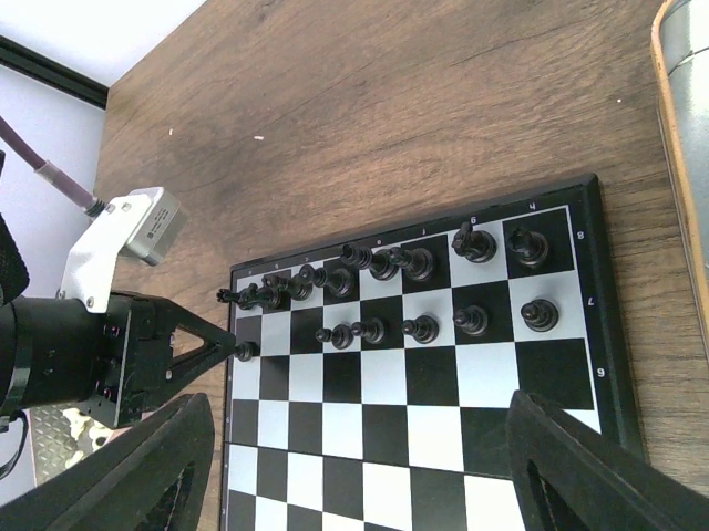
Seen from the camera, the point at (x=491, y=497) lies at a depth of 21 centimeters.
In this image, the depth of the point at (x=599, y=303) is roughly 19 centimeters.
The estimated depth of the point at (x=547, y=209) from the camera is 22 centimeters.
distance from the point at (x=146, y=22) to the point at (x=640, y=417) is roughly 72 centimeters
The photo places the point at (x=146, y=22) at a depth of 60 centimeters.
